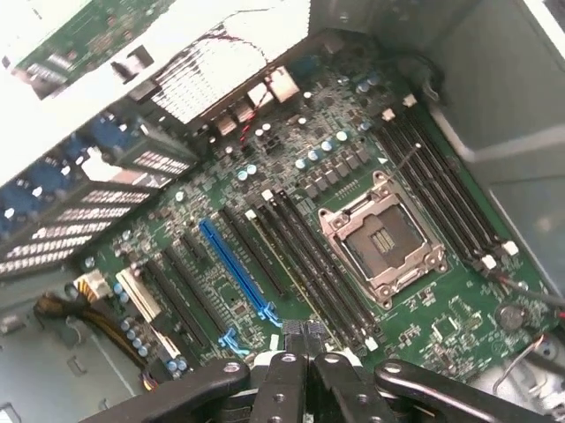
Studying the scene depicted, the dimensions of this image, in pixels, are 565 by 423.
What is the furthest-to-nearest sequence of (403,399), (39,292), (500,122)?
(39,292)
(500,122)
(403,399)

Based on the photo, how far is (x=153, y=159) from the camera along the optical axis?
0.223 metres

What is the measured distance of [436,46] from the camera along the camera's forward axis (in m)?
0.234

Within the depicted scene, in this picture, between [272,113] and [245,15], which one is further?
[272,113]

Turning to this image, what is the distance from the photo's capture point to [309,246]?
0.296 m

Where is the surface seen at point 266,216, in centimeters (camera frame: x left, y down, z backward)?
(1.3, 0.0, -29.3)

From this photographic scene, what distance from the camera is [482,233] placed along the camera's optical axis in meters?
0.286

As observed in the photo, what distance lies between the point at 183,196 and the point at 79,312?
0.119 meters

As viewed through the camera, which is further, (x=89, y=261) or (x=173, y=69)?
(x=89, y=261)

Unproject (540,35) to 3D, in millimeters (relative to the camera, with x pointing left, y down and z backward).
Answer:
(-114, -79, -151)

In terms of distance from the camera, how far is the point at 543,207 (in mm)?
235

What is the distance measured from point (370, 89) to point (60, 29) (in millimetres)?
236

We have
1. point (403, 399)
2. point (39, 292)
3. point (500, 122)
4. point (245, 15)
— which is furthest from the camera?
point (39, 292)

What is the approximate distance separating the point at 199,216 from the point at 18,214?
13.4 centimetres

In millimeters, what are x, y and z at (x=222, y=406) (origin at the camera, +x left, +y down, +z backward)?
(16, 51, -93)

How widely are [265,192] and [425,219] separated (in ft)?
0.448

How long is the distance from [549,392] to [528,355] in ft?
0.153

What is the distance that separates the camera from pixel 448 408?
84 millimetres

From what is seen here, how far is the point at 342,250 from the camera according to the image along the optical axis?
0.295 meters

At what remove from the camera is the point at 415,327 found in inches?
11.65

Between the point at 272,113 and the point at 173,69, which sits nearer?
the point at 173,69

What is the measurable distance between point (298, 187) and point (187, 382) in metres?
0.220

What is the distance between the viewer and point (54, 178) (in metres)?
0.182
